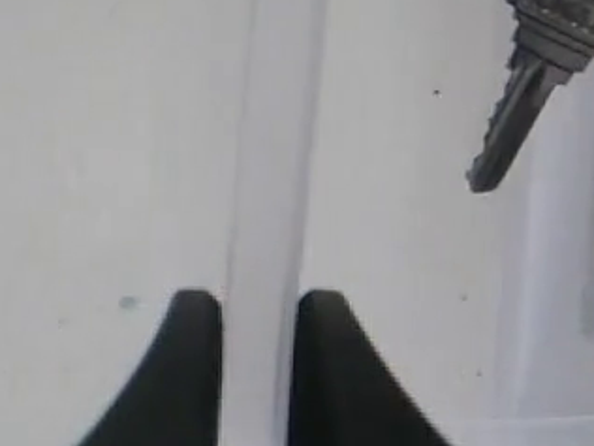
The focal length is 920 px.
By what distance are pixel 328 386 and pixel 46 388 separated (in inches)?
7.41

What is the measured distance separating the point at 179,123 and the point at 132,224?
0.103ft

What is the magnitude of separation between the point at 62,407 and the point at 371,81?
12.8 cm

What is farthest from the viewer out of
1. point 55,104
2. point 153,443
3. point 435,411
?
point 435,411

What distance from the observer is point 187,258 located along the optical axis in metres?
0.27

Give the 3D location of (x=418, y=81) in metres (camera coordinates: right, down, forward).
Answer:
(0.036, -0.042, 0.274)

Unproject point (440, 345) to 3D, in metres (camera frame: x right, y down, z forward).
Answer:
(0.046, 0.038, 0.304)

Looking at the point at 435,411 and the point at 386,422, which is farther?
the point at 435,411

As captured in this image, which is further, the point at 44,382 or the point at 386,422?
the point at 44,382

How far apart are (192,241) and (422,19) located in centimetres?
9.3

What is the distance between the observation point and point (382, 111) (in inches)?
10.75

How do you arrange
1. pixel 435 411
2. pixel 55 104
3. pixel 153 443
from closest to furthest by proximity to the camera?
pixel 153 443, pixel 55 104, pixel 435 411

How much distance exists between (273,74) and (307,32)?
1.5 centimetres

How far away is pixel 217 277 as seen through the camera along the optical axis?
27.2cm

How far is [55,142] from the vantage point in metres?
0.25

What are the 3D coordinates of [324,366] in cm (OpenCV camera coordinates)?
(0.3, 1.5, 9.9)

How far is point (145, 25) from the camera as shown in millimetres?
243

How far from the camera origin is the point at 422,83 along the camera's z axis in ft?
0.90

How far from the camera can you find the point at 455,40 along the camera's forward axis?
0.897ft

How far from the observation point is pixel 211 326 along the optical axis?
108 mm

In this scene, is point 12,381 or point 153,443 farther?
point 12,381

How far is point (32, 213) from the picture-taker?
0.819ft

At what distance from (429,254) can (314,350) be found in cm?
19.5
